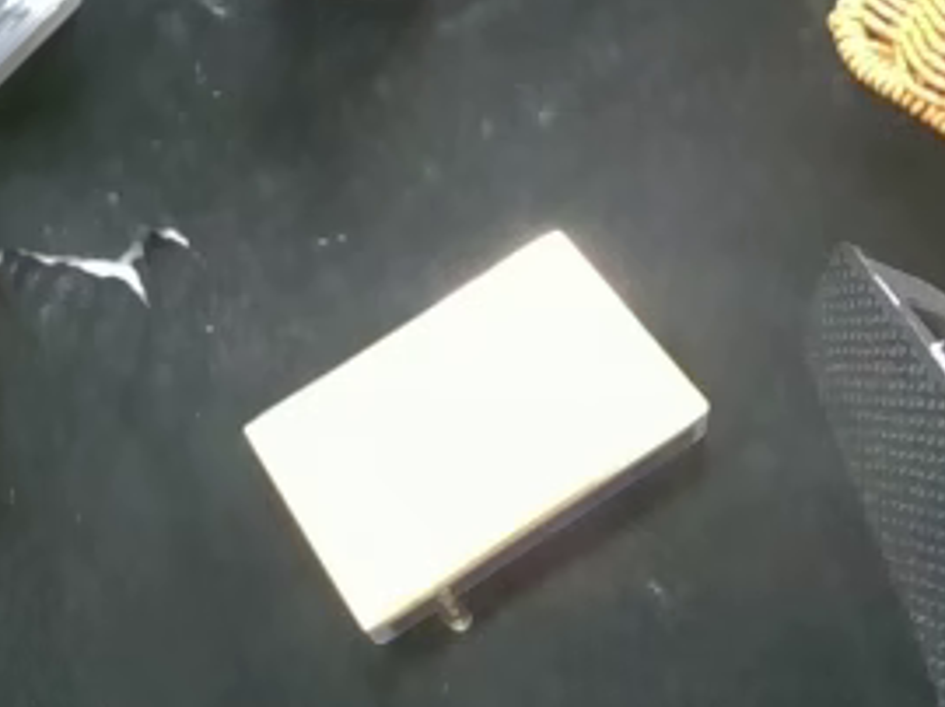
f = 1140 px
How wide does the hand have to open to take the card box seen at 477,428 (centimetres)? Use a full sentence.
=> From the image, the width of the card box seen at 477,428 is estimated at 6 cm.
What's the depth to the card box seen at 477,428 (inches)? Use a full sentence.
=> Looking through the camera, the card box seen at 477,428 is about 11 in away.
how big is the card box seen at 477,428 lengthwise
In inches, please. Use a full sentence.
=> The length of the card box seen at 477,428 is about 4 in.
